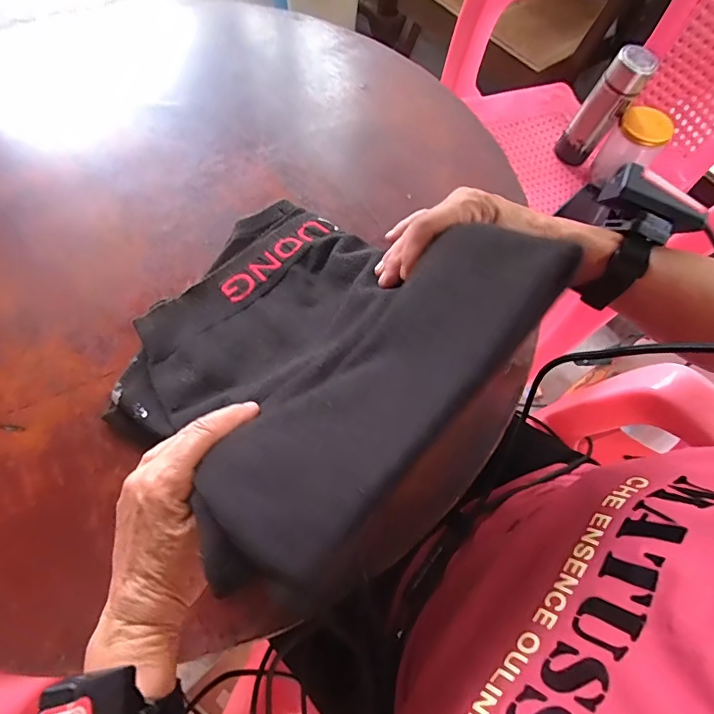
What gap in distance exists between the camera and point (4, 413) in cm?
40.0

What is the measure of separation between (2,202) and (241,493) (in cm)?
47.0

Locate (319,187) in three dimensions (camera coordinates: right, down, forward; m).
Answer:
(-0.044, -0.199, 0.523)

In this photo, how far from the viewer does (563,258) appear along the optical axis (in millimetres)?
248

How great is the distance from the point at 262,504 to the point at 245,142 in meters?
0.474

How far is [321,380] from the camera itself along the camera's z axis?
0.959ft

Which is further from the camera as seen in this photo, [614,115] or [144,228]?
[614,115]

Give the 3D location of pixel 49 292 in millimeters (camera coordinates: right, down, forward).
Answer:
(-307, -64, 445)

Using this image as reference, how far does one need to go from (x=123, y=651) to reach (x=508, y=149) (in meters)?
0.840

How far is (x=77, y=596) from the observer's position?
34.9 centimetres

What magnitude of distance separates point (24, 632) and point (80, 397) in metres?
0.185

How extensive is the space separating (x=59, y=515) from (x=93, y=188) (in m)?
0.342

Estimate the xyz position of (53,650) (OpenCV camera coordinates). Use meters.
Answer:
(-0.226, 0.218, 0.333)

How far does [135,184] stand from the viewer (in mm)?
505

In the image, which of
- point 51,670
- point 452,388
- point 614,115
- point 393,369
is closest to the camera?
point 452,388

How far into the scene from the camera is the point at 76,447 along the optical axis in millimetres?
394

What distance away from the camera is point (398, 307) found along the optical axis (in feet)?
0.966

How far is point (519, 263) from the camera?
10.27 inches

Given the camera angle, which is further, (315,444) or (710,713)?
(315,444)

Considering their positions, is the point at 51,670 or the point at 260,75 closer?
the point at 51,670

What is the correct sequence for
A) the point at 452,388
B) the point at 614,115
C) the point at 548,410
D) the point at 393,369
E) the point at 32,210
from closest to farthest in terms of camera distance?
the point at 452,388
the point at 393,369
the point at 32,210
the point at 548,410
the point at 614,115

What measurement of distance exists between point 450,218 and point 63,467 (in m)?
0.379

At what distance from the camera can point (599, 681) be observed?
0.186 meters
